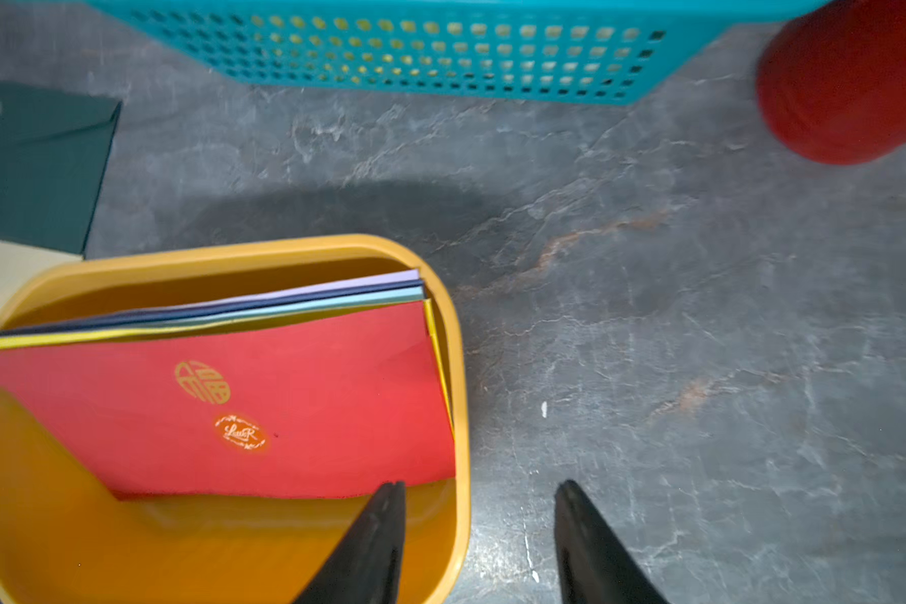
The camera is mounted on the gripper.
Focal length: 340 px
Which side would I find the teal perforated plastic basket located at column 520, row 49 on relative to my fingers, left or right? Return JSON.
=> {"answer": "right"}
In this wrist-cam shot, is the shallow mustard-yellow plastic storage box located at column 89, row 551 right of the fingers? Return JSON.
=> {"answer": false}
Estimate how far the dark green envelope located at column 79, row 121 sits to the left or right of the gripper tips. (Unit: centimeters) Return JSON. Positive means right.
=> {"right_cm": -30.4}
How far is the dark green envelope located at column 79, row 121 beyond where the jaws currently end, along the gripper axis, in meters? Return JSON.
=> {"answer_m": 0.222}
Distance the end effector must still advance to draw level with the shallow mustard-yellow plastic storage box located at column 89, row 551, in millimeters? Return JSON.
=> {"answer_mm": 47}
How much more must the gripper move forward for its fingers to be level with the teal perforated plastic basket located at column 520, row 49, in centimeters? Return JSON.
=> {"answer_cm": 12.9}
